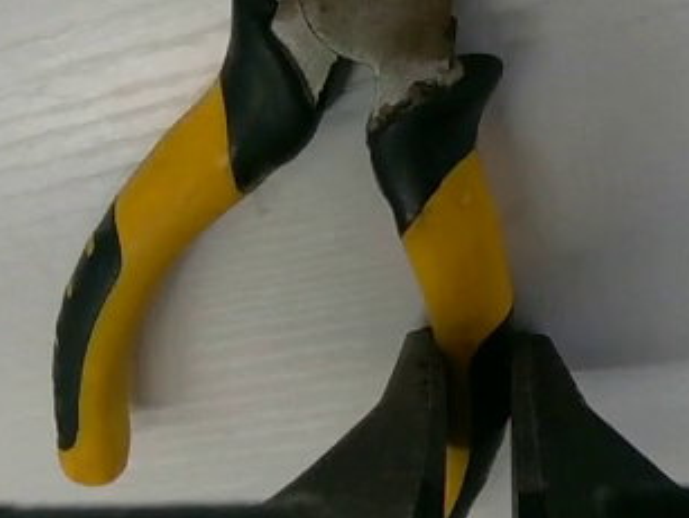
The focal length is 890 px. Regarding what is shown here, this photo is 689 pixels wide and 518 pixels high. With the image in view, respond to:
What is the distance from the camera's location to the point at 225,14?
0.12 m

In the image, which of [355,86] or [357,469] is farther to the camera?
[355,86]

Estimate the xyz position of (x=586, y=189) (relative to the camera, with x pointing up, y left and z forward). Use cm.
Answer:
(1.0, -3.6, 12.7)

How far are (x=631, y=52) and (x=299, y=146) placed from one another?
47mm

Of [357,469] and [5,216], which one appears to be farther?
[5,216]

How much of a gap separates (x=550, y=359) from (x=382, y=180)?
3.5cm

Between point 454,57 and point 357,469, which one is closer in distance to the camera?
point 357,469

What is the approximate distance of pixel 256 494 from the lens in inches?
7.21

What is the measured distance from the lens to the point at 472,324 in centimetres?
12.9

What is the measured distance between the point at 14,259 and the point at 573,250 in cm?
9.4

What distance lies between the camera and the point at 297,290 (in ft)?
0.49

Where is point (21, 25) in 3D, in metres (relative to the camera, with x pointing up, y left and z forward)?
(0.033, 0.045, 0.133)

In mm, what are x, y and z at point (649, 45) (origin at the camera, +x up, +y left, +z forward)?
(29, -41, 113)

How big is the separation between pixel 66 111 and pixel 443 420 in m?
0.07

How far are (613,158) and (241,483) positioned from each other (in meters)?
0.10

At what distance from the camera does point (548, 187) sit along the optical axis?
5.05 inches

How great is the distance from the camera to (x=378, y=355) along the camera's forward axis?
0.508 ft

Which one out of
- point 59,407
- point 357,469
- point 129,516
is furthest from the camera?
point 59,407

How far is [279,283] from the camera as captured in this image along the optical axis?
150 millimetres

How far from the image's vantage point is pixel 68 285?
146 millimetres

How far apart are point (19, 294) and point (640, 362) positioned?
0.354 ft

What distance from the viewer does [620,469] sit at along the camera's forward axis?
8.5 cm

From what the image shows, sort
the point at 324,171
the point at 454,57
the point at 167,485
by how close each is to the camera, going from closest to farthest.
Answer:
the point at 454,57
the point at 324,171
the point at 167,485
